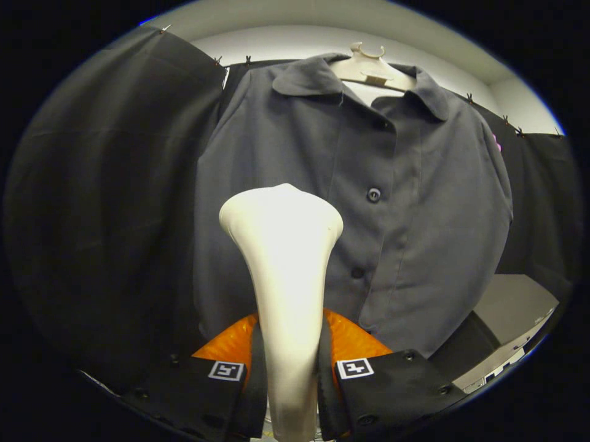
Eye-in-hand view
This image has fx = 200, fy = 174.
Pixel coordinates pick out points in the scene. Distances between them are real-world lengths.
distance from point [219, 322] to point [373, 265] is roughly 8.6 inches
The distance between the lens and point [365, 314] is 8.5 inches.
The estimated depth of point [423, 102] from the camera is 6.7 inches.
